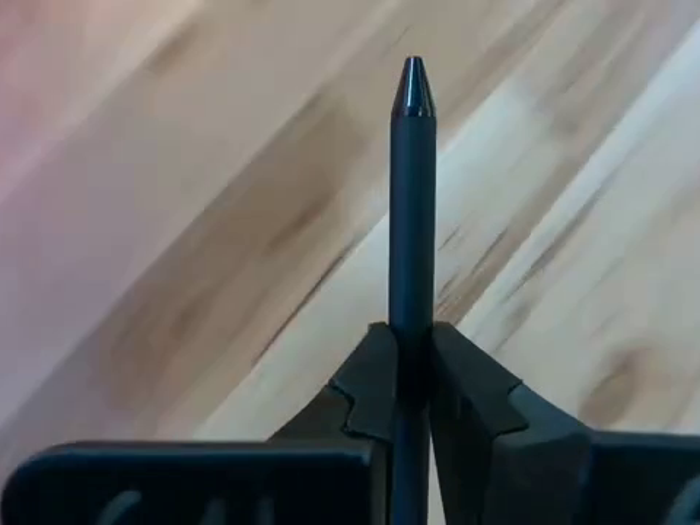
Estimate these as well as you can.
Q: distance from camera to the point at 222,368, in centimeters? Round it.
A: 15 centimeters
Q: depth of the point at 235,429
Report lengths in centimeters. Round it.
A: 15 centimeters
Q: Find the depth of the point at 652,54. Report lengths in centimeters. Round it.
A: 18 centimeters
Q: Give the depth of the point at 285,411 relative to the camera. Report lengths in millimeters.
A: 151 millimeters
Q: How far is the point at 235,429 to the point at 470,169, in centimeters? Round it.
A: 12 centimeters
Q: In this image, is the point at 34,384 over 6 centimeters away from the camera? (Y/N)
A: Y
